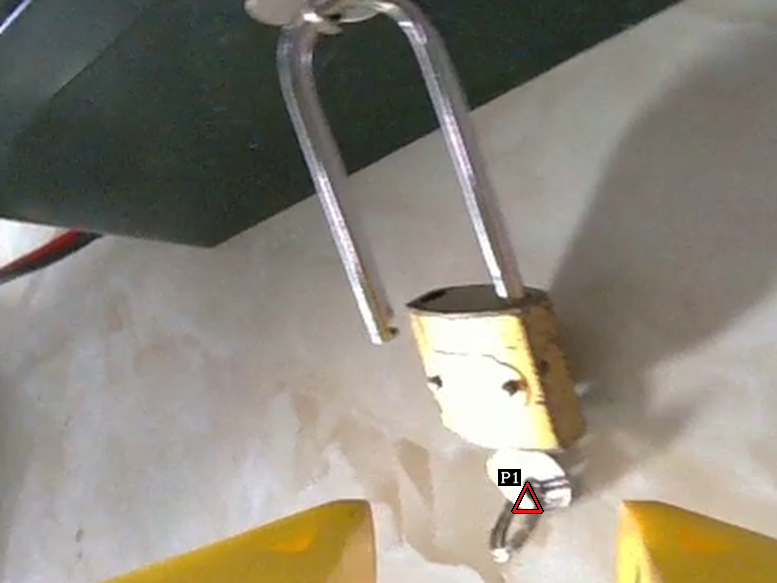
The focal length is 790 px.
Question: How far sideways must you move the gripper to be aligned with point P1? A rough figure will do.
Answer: Right 6mm

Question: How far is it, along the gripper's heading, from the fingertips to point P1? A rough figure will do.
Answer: Roughly 42mm

